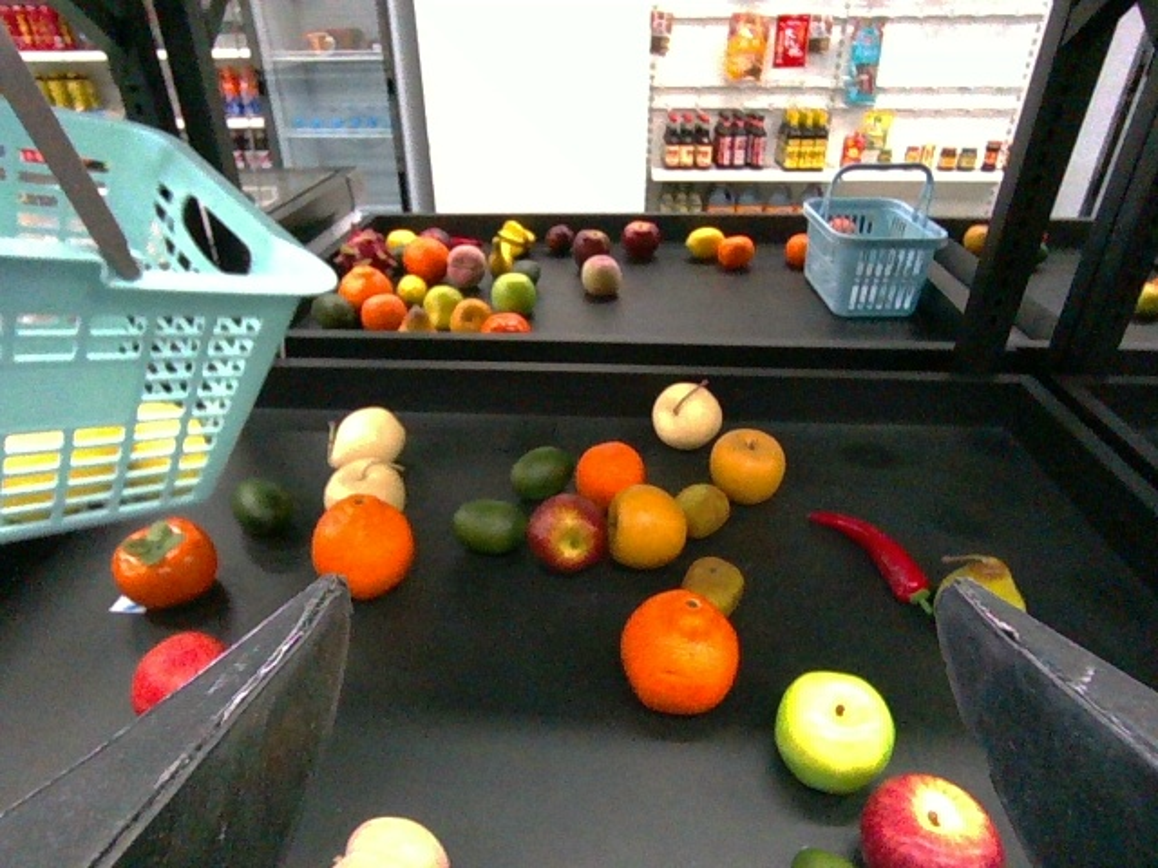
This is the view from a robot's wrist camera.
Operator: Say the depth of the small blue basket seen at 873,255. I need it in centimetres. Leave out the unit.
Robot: 137
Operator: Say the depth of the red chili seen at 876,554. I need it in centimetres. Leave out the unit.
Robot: 74
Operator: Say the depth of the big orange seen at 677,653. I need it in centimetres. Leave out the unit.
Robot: 56
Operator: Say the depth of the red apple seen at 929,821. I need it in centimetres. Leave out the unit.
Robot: 45
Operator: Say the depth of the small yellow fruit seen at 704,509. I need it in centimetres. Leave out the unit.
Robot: 79
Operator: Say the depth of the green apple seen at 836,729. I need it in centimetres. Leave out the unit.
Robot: 51
